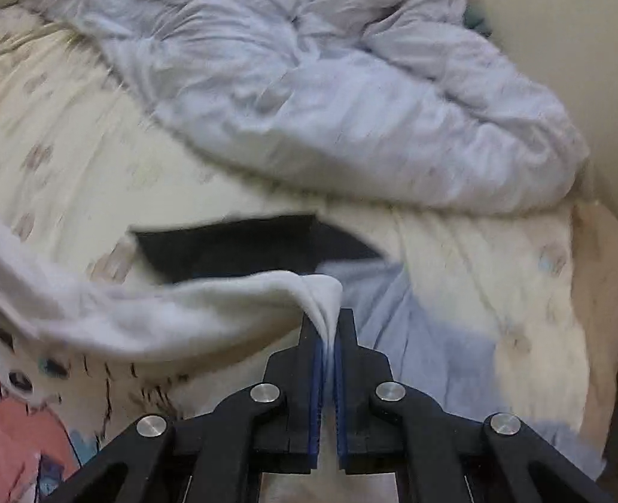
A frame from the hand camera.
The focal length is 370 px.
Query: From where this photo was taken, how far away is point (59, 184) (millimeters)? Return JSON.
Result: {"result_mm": 435}
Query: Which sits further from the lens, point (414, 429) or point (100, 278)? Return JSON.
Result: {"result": "point (100, 278)"}
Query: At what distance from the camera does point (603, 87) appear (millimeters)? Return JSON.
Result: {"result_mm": 552}
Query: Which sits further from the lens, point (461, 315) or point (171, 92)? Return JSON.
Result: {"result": "point (171, 92)"}
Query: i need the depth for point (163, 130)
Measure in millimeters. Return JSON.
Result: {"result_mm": 534}
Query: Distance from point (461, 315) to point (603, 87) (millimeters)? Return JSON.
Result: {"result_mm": 642}
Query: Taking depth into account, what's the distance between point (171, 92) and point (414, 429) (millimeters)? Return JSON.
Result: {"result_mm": 624}
